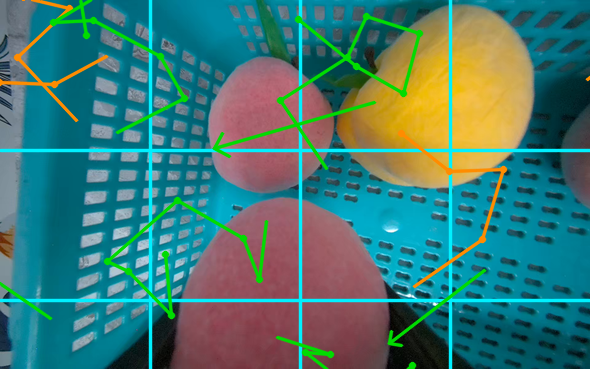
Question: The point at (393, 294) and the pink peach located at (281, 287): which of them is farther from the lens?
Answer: the point at (393, 294)

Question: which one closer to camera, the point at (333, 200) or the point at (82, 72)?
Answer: the point at (82, 72)

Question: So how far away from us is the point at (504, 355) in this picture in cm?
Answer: 14 cm

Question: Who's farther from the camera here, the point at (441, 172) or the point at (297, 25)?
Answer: the point at (297, 25)

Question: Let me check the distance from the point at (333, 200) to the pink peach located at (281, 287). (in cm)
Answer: 10 cm

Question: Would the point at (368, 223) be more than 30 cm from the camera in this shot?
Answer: no

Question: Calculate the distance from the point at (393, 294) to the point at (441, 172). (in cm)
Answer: 5 cm

